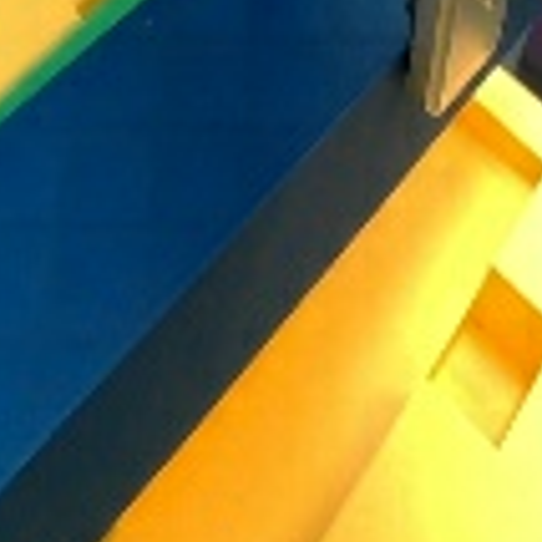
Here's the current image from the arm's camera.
Find the depth of point <291, 139>.
About 0.122 metres

Find the depth of point <438, 483>.
About 0.196 metres

Find the depth of point <144, 235>.
About 0.114 metres

Find the depth of point <63, 346>.
About 0.107 metres

